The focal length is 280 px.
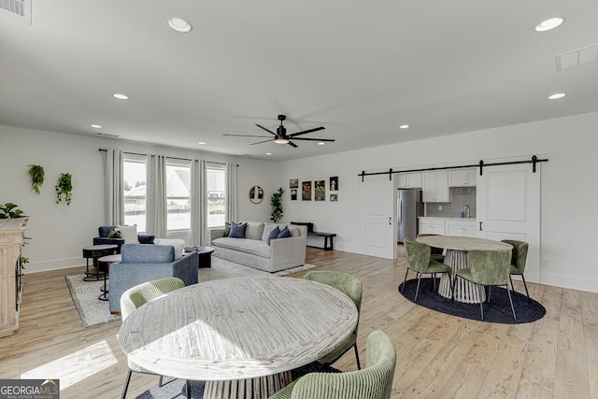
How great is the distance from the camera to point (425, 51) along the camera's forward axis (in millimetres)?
2408

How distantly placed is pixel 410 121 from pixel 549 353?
11.1ft

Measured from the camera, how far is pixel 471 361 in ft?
7.84

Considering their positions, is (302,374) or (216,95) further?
(216,95)

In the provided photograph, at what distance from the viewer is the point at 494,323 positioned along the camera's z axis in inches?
121

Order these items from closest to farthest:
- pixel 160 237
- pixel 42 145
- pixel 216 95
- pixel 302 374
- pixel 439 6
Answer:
pixel 439 6 → pixel 302 374 → pixel 216 95 → pixel 42 145 → pixel 160 237

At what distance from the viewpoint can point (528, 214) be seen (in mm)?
4605

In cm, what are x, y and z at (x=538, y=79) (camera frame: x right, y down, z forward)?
(258, -129, 296)

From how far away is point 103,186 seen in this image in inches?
232

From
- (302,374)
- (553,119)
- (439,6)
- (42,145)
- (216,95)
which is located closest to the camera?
(439,6)

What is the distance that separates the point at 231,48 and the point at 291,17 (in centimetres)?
68

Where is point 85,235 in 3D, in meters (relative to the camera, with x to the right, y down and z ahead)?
(-4.43, 0.74, 5.71)

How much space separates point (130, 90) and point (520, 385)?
4725 millimetres

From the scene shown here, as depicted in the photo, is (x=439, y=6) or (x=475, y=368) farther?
(x=475, y=368)

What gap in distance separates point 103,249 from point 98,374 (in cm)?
280

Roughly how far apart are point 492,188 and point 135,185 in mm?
7417

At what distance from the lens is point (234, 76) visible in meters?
2.92

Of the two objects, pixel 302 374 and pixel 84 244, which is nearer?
pixel 302 374

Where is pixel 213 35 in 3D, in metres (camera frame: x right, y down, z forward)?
(-0.68, -1.31, 2.20)

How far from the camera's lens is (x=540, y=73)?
281 cm

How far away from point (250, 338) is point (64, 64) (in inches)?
124

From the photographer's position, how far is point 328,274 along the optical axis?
2330 millimetres

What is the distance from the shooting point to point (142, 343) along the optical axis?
120cm
